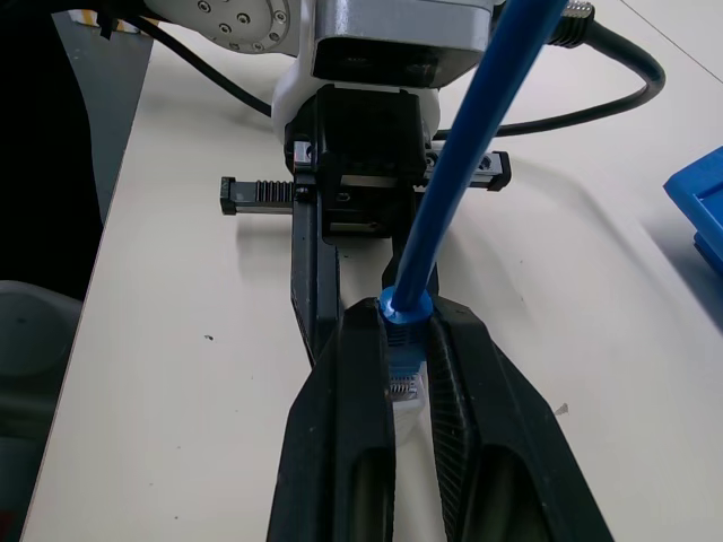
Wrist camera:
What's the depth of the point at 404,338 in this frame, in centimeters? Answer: 8.8 centimeters
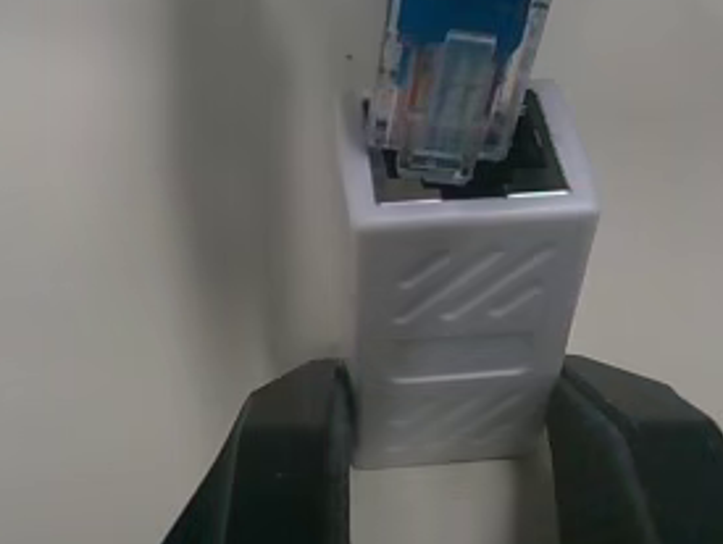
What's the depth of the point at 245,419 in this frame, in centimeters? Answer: 8.4 centimeters
